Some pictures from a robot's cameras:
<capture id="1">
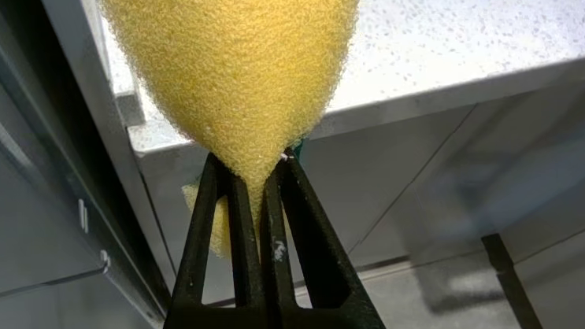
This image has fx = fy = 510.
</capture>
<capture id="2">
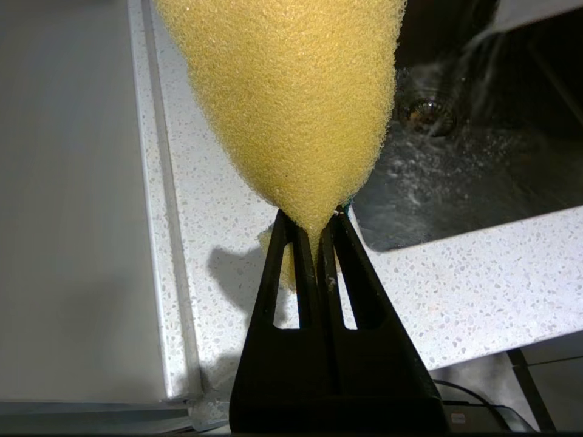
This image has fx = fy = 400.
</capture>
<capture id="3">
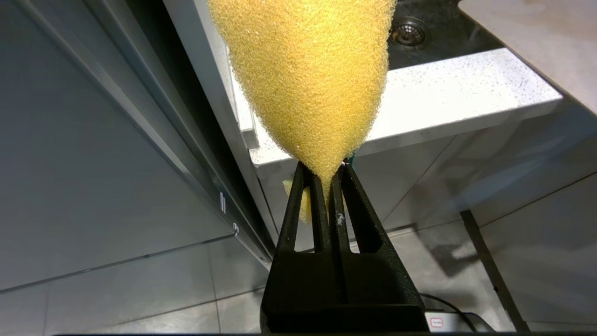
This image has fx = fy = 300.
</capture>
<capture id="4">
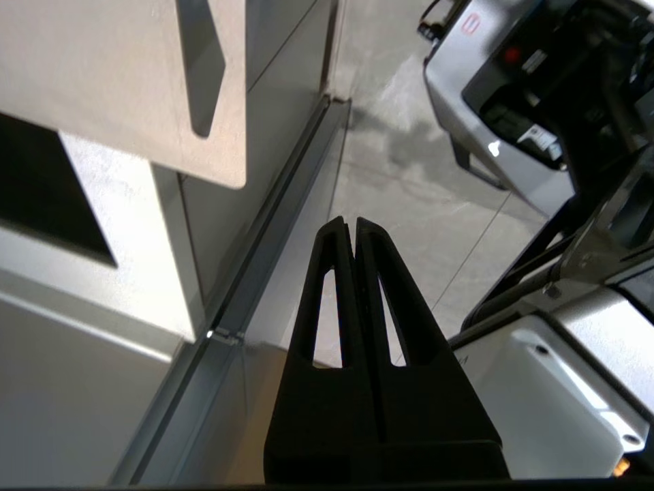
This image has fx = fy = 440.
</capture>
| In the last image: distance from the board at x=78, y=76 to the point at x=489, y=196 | 119 centimeters |
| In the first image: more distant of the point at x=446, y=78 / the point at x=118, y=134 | the point at x=446, y=78 |
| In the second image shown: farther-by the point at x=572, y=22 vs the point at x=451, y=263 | 31 centimeters |
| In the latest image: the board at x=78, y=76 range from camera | 38 centimeters |
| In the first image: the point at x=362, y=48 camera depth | 42 centimeters |
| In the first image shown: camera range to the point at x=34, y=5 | 26 centimeters |
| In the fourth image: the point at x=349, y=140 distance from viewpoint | 135 centimeters |
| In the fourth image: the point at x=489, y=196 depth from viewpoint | 134 centimeters |
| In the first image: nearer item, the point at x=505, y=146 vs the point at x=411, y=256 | the point at x=505, y=146 |
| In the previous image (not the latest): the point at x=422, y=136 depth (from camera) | 41 centimeters |
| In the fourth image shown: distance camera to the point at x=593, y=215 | 52 centimeters |
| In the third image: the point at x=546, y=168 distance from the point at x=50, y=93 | 94 centimeters |
